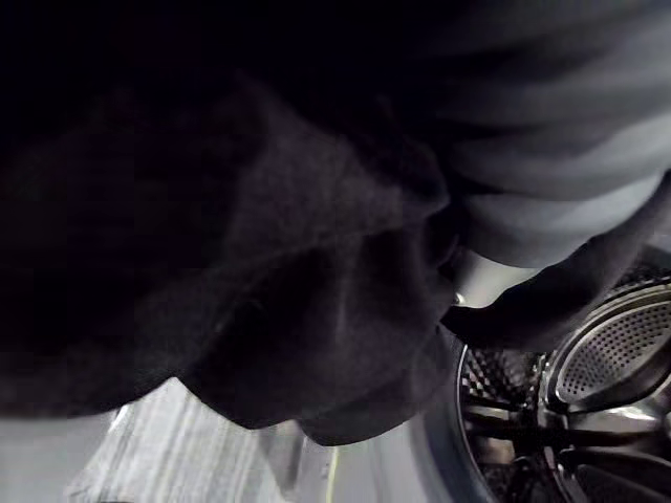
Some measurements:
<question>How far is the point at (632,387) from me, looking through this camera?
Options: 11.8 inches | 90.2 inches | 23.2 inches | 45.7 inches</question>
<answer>23.2 inches</answer>
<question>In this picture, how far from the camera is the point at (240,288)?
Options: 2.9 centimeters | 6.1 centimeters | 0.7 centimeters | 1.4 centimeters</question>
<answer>6.1 centimeters</answer>
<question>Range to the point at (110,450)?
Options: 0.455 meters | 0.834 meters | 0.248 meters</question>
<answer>0.455 meters</answer>
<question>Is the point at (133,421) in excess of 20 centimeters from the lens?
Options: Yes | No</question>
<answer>Yes</answer>
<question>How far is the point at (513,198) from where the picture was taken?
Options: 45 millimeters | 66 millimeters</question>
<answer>66 millimeters</answer>
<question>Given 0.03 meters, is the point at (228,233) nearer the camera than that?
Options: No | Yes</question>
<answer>No</answer>
